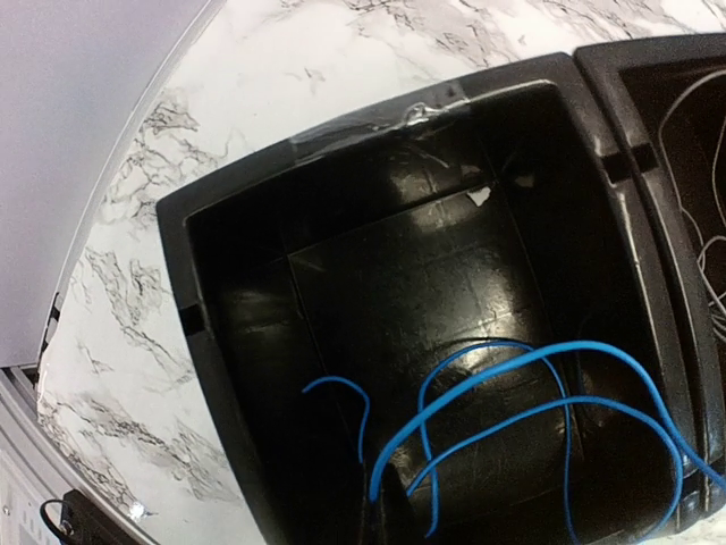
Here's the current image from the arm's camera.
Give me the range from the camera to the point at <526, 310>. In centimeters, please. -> 15 centimeters
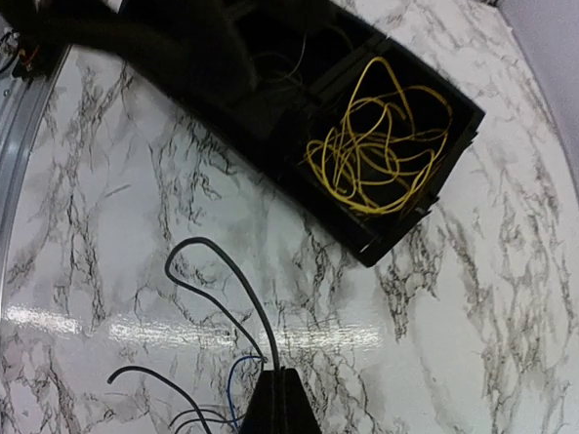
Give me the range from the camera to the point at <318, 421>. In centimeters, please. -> 25 centimeters
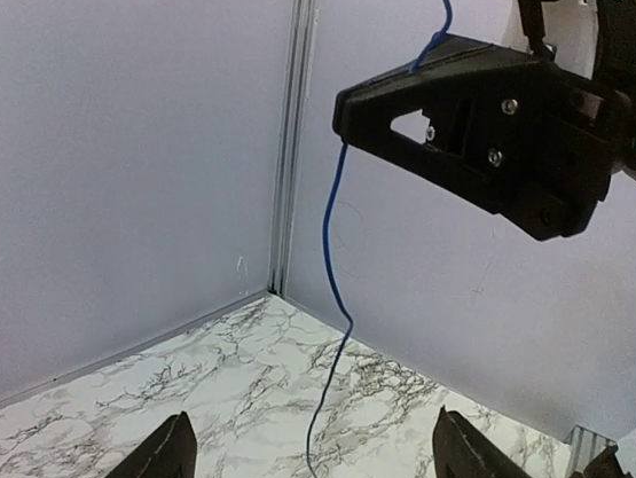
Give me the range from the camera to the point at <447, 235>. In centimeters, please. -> 64 centimeters
